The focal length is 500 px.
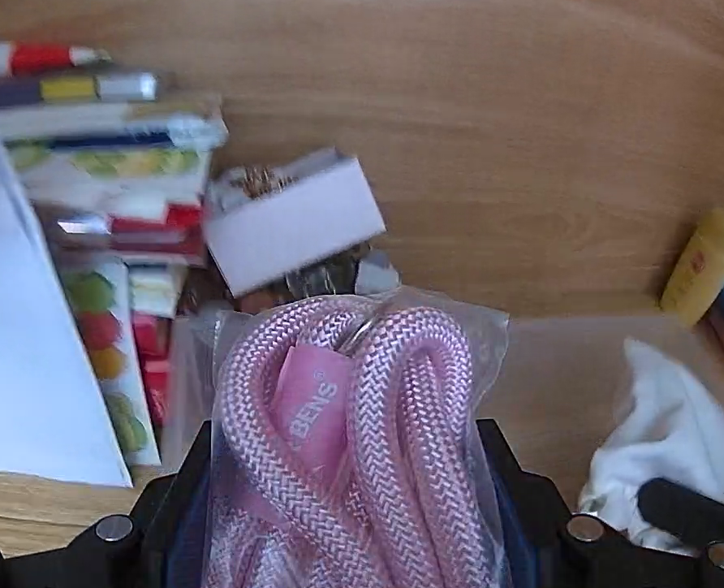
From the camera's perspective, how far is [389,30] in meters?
0.210

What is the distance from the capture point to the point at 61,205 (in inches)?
4.43

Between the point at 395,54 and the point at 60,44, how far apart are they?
6.01 inches

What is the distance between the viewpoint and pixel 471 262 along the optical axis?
318 mm

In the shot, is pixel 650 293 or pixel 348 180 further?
pixel 650 293

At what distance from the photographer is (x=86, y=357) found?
0.453 feet

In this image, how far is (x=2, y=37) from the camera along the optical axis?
0.514ft

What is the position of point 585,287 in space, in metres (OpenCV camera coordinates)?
(0.173, -0.007, 0.365)

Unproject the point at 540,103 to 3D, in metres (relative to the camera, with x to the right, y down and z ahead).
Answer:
(0.100, -0.107, 0.256)

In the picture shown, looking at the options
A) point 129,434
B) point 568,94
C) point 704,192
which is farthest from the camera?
point 704,192

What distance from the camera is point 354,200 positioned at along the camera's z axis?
0.188m

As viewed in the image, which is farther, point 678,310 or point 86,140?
point 678,310

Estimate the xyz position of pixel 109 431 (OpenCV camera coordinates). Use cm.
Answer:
(-9.3, 5.0, 16.4)

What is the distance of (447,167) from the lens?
10.60 inches

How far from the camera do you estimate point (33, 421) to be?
0.146 m

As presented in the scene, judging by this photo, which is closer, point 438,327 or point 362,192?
point 438,327

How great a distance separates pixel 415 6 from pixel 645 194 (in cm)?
22.2

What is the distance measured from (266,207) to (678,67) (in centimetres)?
27.6

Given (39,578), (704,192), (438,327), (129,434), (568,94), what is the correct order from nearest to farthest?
(39,578), (438,327), (129,434), (568,94), (704,192)

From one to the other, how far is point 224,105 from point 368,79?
0.068 metres

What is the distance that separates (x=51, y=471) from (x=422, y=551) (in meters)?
0.160

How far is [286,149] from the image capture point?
23.8 cm

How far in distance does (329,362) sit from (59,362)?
0.089 metres
